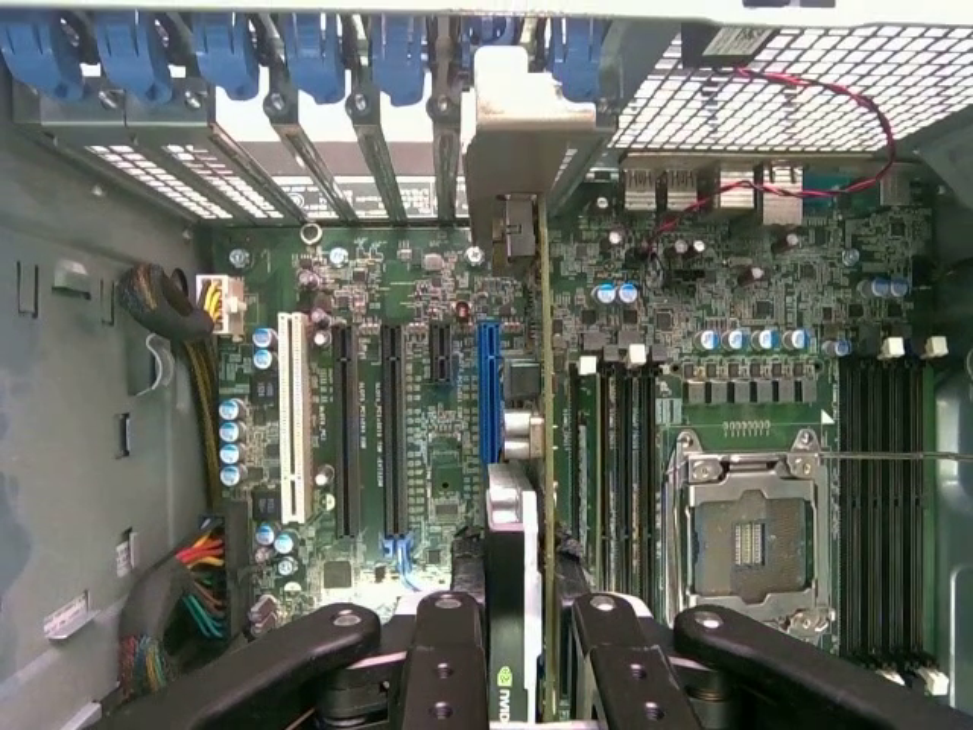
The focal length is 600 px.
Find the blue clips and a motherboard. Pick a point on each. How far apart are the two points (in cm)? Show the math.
Blue clips: pixel (230, 52), depth ~ 13.4 cm
Motherboard: pixel (424, 303), depth ~ 25.8 cm
Offset in the image plane ~ 5.3 cm
Depth offset = 25.8 - 13.4 = 12.4 cm
Straight-line distance = sqrt(offset in the image plane**2 + depth offset**2) = sqrt(5.3**2 + 12.4**2) = 13.5 cm
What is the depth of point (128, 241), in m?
0.20
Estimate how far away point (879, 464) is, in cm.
26.9
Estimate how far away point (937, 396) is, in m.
0.27
